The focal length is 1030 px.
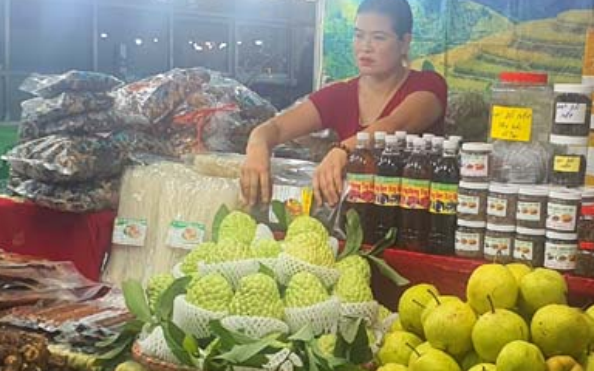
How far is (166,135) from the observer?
420 centimetres

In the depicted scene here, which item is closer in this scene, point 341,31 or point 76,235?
point 76,235

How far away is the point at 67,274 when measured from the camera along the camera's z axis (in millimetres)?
3607

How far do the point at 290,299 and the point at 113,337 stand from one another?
2.23 ft

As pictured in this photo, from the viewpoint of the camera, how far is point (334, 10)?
4.97 m

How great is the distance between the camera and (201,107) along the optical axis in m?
4.20

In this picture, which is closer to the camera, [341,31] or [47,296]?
[47,296]

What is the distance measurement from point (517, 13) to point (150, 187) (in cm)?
178

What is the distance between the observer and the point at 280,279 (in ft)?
8.97

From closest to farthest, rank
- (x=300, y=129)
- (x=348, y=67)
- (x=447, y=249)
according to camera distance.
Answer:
(x=447, y=249) → (x=300, y=129) → (x=348, y=67)

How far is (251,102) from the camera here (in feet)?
14.0

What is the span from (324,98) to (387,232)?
1.42 meters

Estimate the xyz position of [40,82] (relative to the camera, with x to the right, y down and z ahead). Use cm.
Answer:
(-105, -42, 419)

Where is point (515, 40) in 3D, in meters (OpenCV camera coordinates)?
(0.94, -0.62, 4.52)

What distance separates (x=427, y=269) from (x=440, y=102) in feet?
4.42

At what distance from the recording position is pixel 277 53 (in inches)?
573

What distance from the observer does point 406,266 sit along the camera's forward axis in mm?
2865

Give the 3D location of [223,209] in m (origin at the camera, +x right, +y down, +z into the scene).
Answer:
(-0.23, 0.07, 3.19)

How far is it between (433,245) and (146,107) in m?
1.66

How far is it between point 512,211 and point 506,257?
120 millimetres

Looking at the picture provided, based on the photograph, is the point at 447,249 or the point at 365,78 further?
the point at 365,78

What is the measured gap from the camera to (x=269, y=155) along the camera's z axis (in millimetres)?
3670

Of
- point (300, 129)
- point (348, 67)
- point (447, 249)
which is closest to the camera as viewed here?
point (447, 249)
